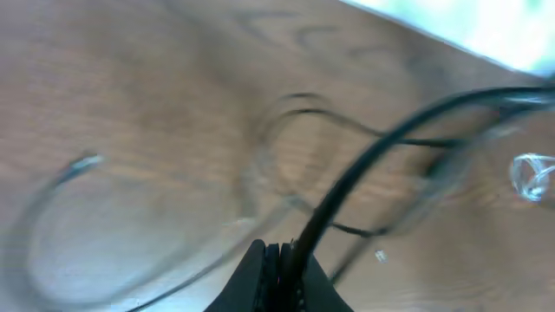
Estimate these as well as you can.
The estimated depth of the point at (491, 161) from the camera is 60.4 cm.
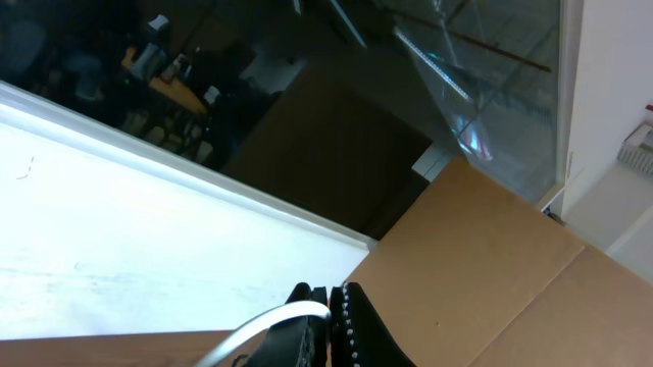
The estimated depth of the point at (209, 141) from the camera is 62.5 cm.
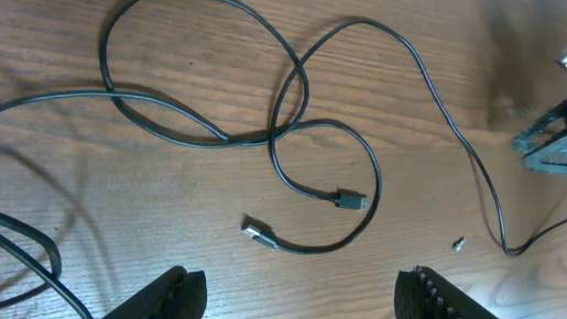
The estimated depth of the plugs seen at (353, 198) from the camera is 35.7 cm.
